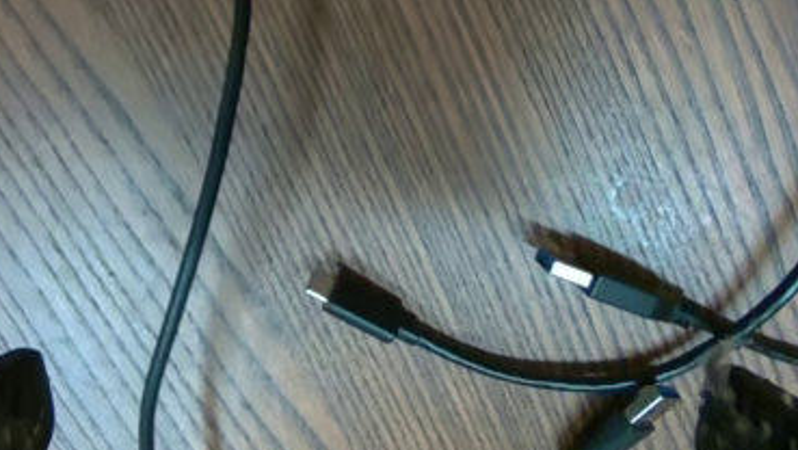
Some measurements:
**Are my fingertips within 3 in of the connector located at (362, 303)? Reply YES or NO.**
NO

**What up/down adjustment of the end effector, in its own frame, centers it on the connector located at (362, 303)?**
down by 2.2 in

